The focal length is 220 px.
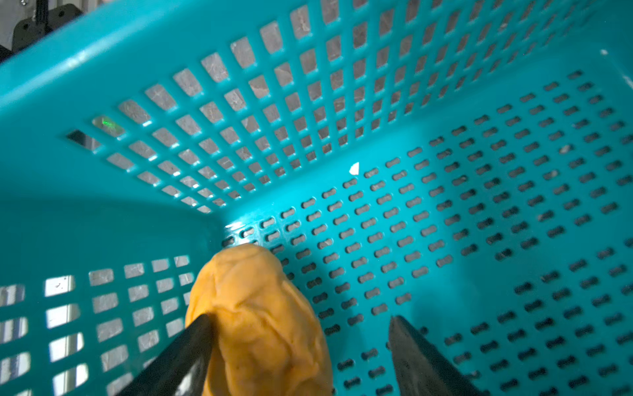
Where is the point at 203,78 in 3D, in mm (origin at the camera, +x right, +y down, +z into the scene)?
(-34, -38, 75)

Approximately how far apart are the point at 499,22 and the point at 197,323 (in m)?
0.173

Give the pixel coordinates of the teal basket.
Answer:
(239, 103)

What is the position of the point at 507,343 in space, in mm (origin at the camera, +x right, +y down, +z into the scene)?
(107, 71, 117)

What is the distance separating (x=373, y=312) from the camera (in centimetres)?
13.1

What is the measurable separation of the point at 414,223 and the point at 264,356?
0.104 metres

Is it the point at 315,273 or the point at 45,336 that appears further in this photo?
the point at 315,273

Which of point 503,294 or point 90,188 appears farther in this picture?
point 503,294

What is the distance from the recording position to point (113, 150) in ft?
0.283

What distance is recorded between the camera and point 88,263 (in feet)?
0.324

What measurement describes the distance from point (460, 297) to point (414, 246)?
3.4cm

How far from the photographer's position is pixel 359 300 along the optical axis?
0.429ft

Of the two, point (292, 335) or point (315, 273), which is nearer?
point (292, 335)

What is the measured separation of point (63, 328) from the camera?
8.4cm

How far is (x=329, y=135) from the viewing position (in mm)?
125

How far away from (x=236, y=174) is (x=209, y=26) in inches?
3.35

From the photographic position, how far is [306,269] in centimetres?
14.1

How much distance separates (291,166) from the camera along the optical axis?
0.137 meters
